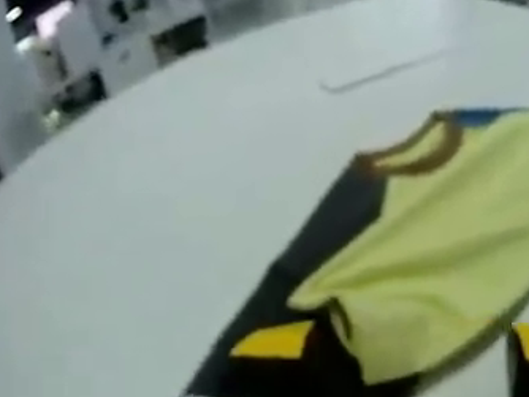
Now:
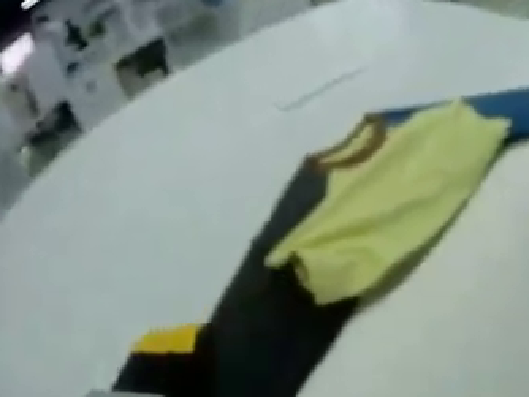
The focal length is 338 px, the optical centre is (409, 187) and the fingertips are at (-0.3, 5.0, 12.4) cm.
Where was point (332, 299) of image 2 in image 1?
[389, 375]
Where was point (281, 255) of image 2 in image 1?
[312, 296]
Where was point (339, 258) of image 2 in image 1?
[399, 309]
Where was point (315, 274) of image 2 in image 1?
[363, 332]
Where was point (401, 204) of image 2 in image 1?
[487, 234]
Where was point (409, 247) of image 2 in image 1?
[501, 301]
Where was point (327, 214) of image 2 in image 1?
[382, 238]
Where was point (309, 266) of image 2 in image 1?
[354, 318]
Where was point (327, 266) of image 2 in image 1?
[380, 321]
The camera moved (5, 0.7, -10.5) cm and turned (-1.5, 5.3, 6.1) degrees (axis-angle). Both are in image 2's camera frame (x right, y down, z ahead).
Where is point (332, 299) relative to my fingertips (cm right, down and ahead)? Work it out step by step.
Match in image 1: (389, 375)
Lens distortion: too large to triangulate
Depth by eye: about 27.2 cm
Right of the camera: about -6.6 cm
Down from the camera: about 9.5 cm
From the fingertips = (right, down, depth) - fingertips = (-6.6, 9.5, 27.2) - (-0.3, 5.0, 12.4) = (-6.3, 4.5, 14.8) cm
Would the fingertips close on that exact spot? no
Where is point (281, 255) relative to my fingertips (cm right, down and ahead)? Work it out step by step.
Match in image 1: (312, 296)
Lens distortion: small
Without the rotation = (312, 296) rotated by (1.5, -5.3, -6.1) degrees = (290, 301)
Disparity in y = 301 - 255 = 46 px
Pixels from centre = 301 - 187 = 114 px
Depth = (focal length * move down - pixels from centre * move ahead) / disparity = (338 * 0.7 - 114 * (-10.5)) / 46 = (236.6 - (-1197)) / 46 = 1433.6 / 46 = 31.2 cm
Right of the camera: about -12.8 cm
Down from the camera: about 6.7 cm
From the fingertips = (right, down, depth) - fingertips = (-12.8, 6.7, 31.2) - (-0.3, 5.0, 12.4) = (-12.5, 1.7, 18.8) cm
Would the fingertips close on that exact spot? no
